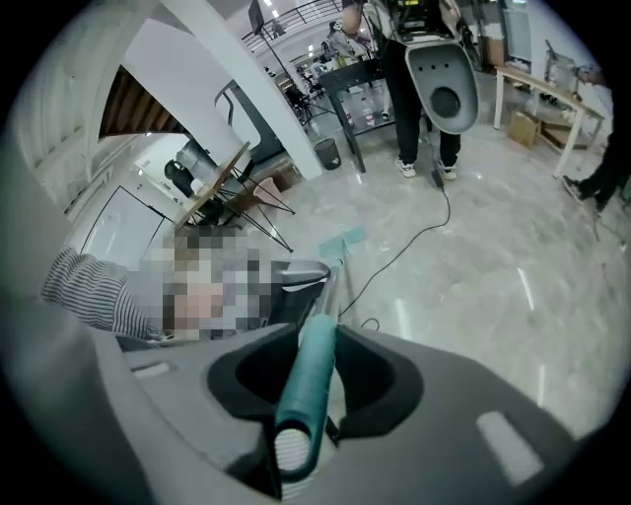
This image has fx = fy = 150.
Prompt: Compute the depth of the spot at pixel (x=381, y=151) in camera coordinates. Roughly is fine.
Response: 1.3 m from the camera.

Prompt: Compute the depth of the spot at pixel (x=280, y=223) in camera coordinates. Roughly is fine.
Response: 1.5 m from the camera.

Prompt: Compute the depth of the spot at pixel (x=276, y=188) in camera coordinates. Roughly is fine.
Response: 1.6 m from the camera.

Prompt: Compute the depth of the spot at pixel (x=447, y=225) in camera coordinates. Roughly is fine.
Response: 0.7 m from the camera.

